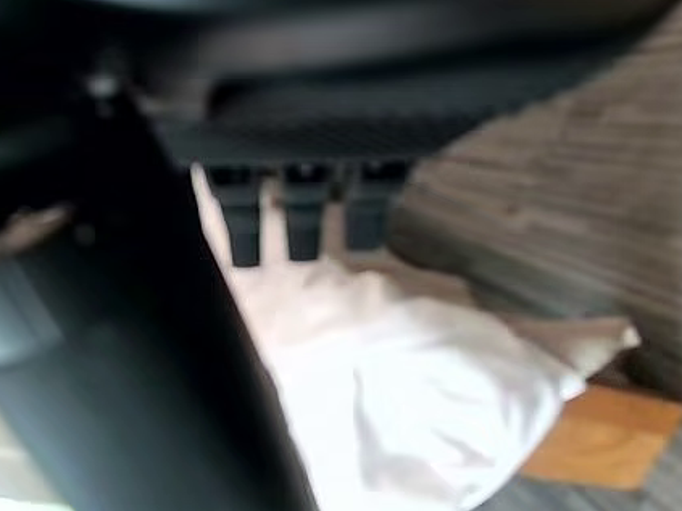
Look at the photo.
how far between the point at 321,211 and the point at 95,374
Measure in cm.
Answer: approx 11.6 centimetres
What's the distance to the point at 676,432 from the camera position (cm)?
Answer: About 58.7 centimetres.
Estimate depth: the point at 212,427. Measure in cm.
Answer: 6.3 centimetres, roughly.
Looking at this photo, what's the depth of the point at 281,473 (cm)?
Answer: 7.3 centimetres or so.
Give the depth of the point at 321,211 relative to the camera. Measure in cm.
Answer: Depth: 16.5 centimetres.
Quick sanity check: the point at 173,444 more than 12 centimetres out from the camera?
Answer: no
